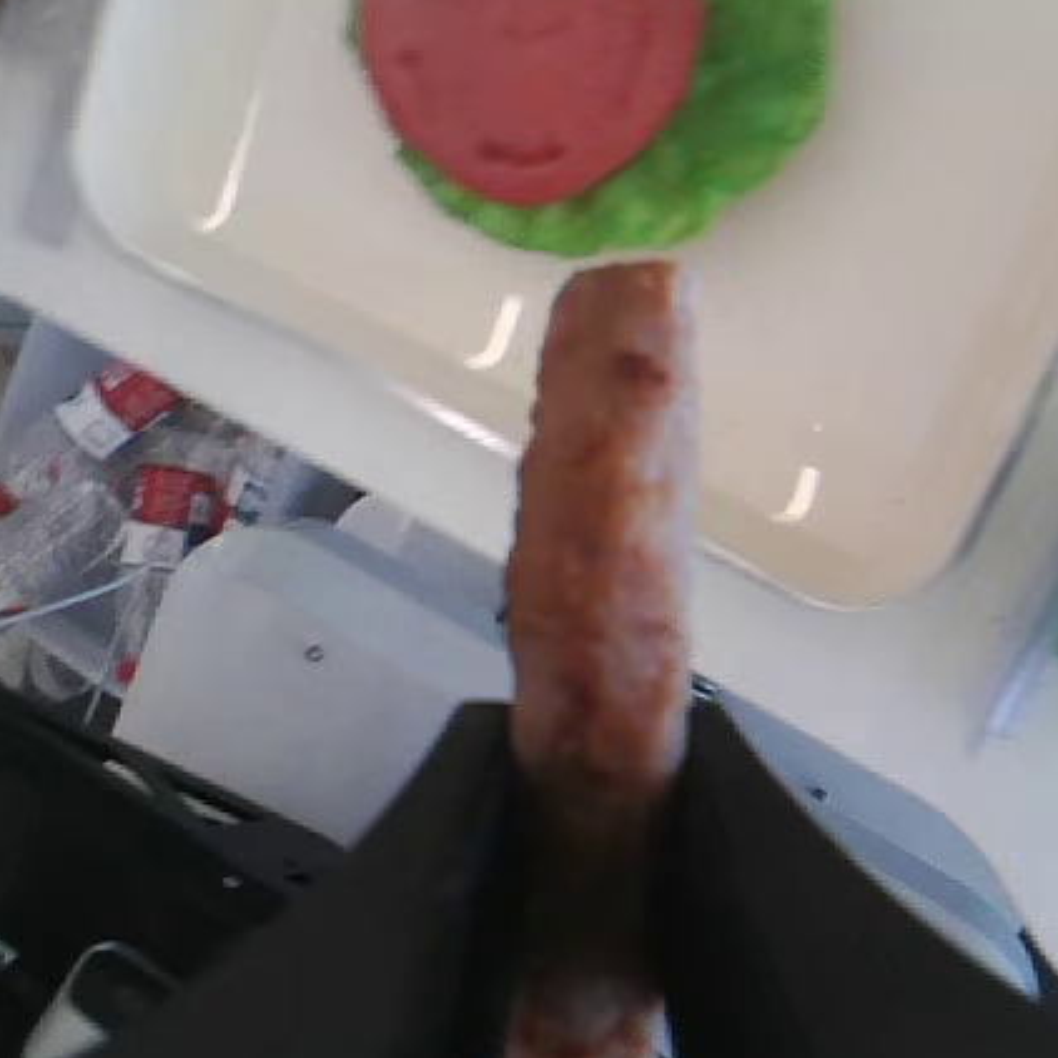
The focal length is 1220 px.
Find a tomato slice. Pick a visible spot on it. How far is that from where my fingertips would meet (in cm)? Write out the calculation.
Where the fingertips would meet: at (586, 784), depth ~ 12.2 cm
Tomato slice: at (530, 81), depth ~ 28.3 cm
Forward = object depth - fingertip depth = 28.3 - 12.2 = 16.1 cm
Right of the fingertips ~ -1.4 cm
Down from the fingertips ~ -12.9 cm
Straight-line distance = sqrt(forward**2 + right**2 + down**2) = sqrt(16.1**2 + (-1.4)**2 + (-12.9)**2) = 20.7 cm
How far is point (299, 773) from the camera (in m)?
0.642
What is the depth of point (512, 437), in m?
0.309
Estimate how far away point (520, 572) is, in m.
0.104
